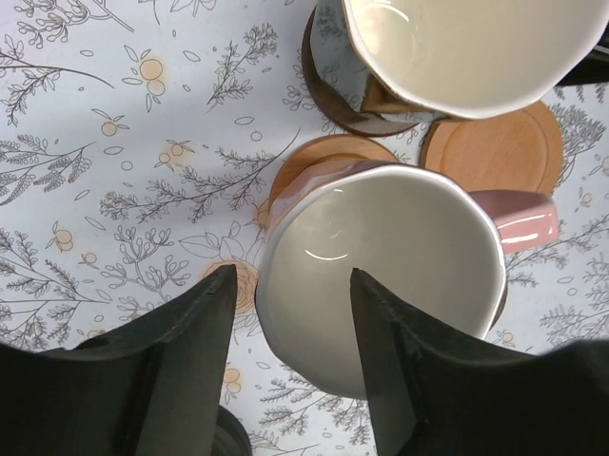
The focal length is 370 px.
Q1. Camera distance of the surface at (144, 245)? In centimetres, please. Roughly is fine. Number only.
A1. 23

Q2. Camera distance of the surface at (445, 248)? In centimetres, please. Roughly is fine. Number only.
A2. 15

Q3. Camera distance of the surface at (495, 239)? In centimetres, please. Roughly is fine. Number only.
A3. 13

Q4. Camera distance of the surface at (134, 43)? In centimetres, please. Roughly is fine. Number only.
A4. 21

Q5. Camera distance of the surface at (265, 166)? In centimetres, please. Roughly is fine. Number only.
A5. 23

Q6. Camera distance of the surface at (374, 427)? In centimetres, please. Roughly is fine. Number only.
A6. 11

